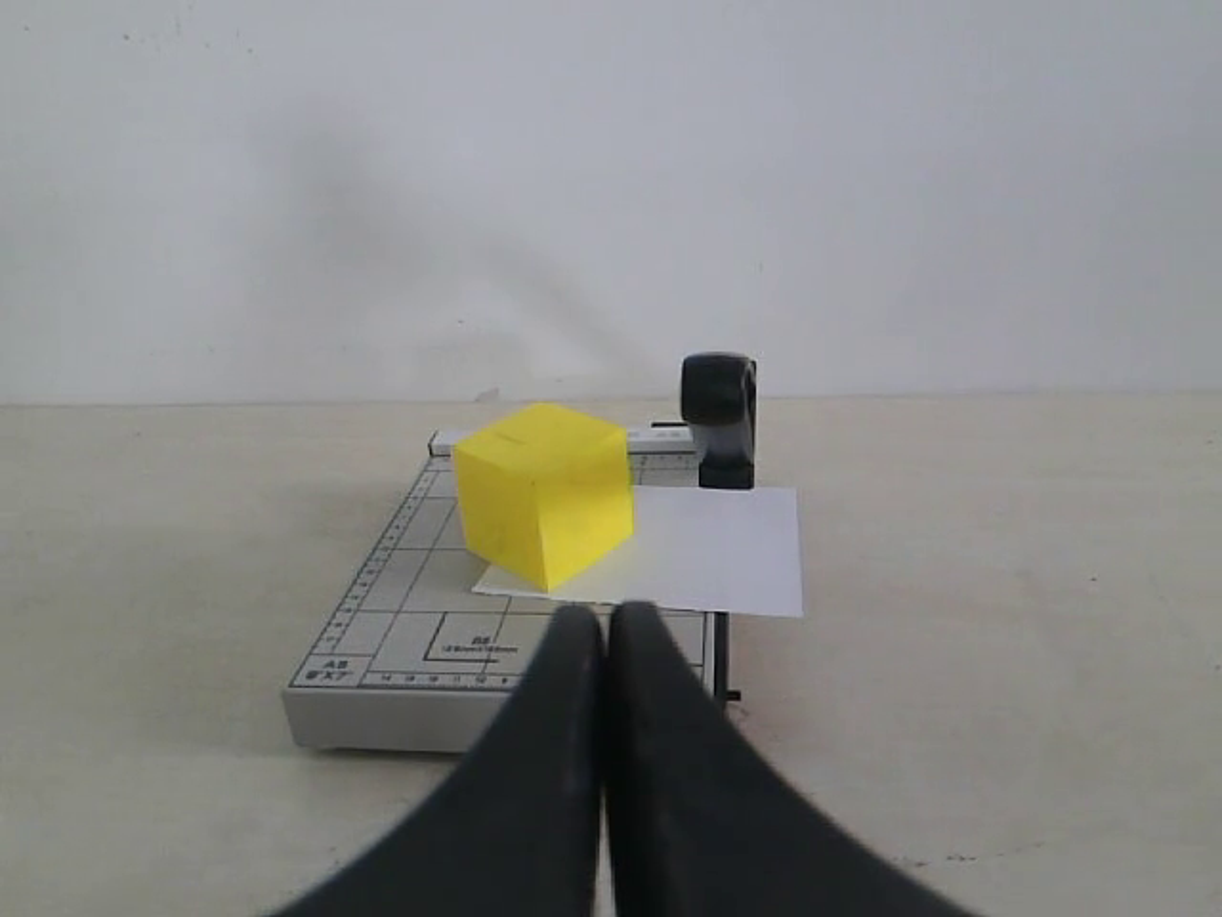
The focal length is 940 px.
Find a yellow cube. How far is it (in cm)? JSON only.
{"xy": [541, 476], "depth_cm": 40.9}
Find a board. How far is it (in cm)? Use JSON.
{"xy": [417, 658], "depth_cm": 39.6}
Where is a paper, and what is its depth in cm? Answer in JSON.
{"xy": [707, 549], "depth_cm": 45.0}
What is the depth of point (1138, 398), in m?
0.643
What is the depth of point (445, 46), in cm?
61.5
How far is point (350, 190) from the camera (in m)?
0.668
